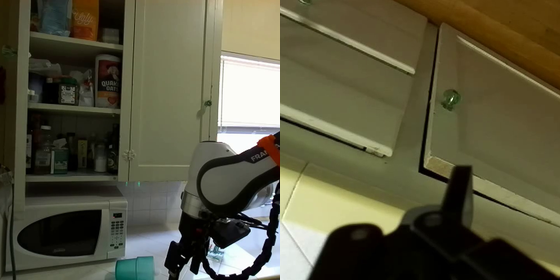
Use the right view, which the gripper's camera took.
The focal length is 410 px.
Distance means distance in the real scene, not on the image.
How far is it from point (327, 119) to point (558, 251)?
0.996ft

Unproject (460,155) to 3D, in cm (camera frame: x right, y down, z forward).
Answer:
(5.4, 2.1, 54.6)

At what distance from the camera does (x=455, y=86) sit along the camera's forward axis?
30.66 inches

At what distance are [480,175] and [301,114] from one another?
8.62 inches

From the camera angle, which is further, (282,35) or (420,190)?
(282,35)

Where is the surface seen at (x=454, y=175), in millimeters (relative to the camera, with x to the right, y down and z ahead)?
(12, 13, 145)

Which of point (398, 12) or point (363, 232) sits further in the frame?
point (398, 12)

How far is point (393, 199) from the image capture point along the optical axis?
417 millimetres

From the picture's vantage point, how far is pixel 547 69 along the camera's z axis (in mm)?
1267

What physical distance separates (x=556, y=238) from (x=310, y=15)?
55.0 cm

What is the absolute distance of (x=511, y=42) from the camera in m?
1.230

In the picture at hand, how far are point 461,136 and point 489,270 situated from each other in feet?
1.708

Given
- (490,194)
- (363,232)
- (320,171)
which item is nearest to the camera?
(363,232)

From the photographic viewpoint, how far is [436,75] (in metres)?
0.780

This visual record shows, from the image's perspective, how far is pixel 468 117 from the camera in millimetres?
687

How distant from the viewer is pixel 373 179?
1.454 ft

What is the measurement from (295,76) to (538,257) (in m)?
0.363

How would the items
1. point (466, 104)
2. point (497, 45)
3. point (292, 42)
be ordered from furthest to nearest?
point (497, 45) → point (466, 104) → point (292, 42)

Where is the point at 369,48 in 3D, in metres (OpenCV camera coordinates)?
(-0.084, -0.158, 0.739)

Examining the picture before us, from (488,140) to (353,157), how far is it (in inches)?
10.10

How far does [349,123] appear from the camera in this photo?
0.502m

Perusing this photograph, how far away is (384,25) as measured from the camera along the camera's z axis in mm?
913

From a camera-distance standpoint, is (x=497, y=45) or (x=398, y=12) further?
(x=497, y=45)
